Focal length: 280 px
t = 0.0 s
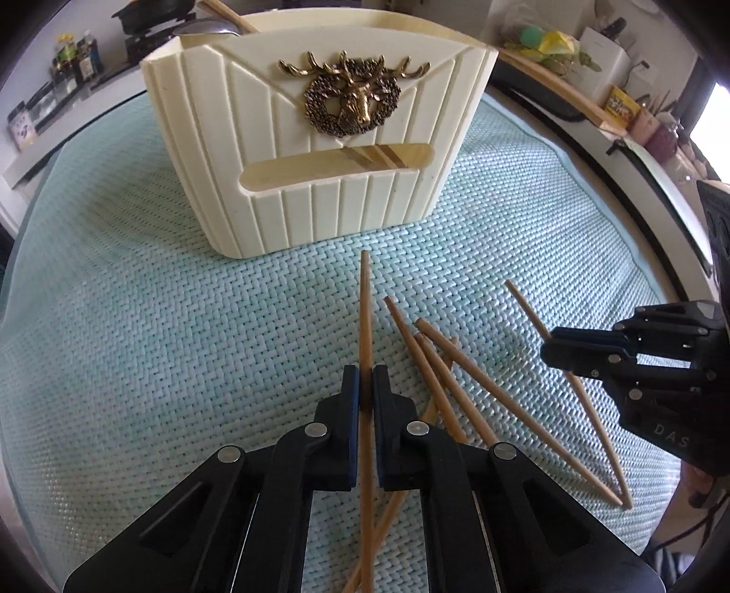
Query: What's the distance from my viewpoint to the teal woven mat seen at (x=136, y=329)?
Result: 13.2 centimetres
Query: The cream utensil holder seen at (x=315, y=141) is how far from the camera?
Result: 10.3 centimetres
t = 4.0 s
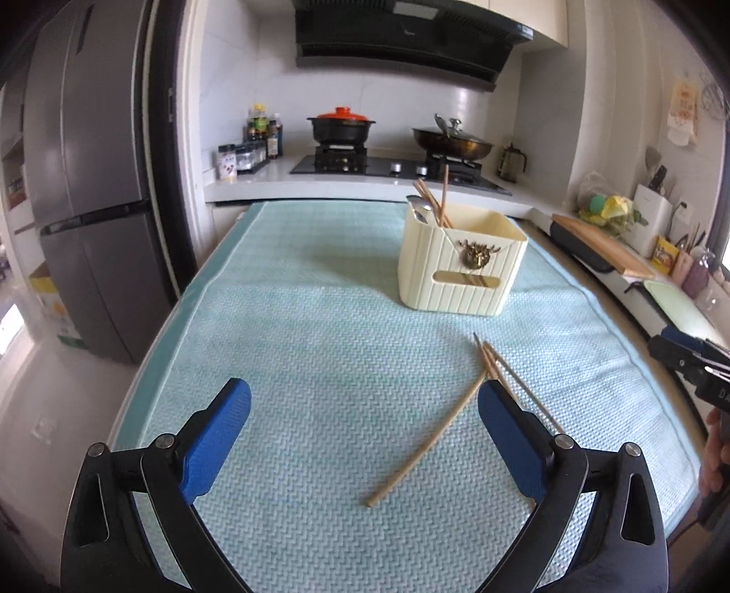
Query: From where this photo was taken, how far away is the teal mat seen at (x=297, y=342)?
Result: 32.5 centimetres
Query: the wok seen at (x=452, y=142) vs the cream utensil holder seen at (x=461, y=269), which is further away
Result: The wok
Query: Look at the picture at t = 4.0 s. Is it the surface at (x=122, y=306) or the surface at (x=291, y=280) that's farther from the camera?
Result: The surface at (x=122, y=306)
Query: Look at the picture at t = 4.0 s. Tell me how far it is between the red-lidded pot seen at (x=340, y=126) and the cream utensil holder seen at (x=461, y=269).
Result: 75.4 centimetres
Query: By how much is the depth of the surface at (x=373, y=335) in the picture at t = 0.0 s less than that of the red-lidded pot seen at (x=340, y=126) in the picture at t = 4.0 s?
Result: 66.9 centimetres
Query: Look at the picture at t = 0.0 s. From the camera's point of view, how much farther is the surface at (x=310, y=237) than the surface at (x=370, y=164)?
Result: 3.4 centimetres
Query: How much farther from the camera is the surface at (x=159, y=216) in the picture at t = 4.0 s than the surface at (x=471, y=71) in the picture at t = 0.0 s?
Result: 56.2 centimetres
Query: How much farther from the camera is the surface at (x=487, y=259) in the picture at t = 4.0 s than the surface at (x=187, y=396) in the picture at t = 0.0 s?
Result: 20.8 centimetres
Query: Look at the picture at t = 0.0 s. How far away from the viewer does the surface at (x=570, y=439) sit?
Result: 13.0 centimetres
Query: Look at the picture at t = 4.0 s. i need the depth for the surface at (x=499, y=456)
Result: 21.4 centimetres
